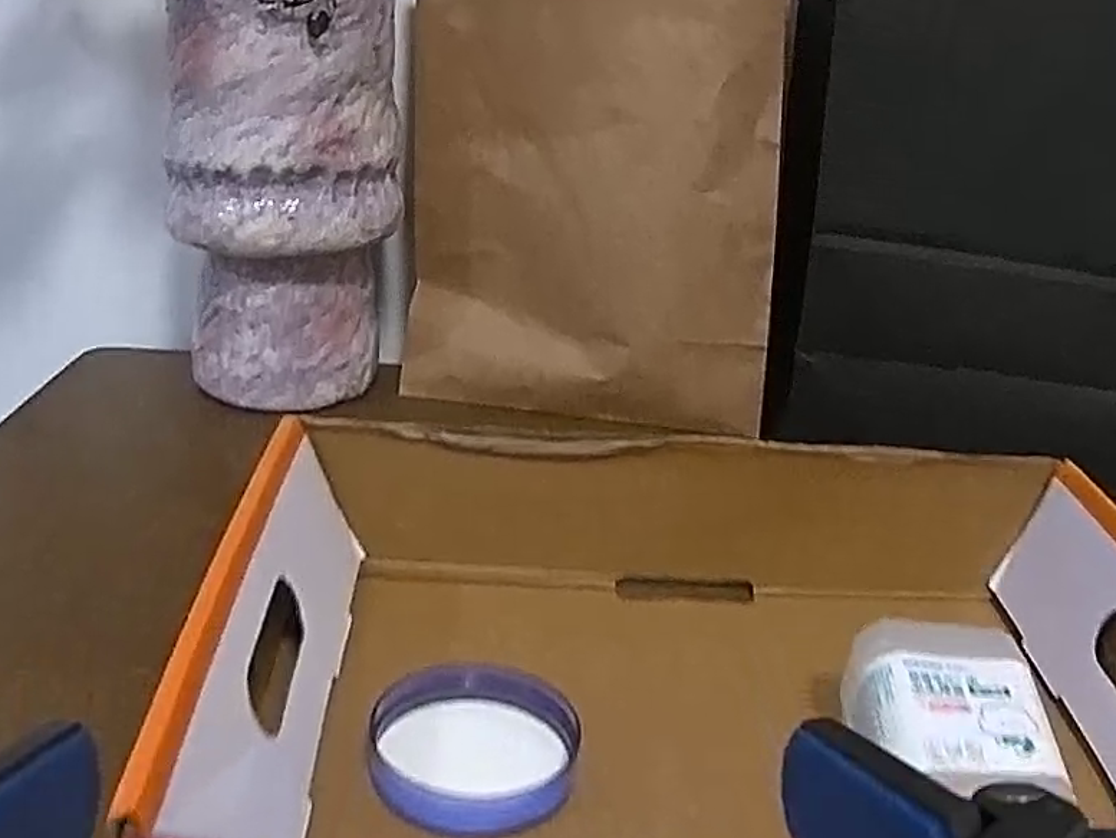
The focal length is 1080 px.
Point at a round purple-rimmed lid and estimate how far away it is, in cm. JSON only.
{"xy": [471, 742], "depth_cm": 34.6}
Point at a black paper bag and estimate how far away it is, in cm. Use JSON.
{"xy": [1023, 74], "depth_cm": 47.6}
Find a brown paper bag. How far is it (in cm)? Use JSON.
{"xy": [592, 86], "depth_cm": 56.4}
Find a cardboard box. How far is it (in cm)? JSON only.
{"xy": [695, 587], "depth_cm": 45.7}
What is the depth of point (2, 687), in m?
0.38
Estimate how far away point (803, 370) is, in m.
0.56
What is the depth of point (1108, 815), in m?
0.32
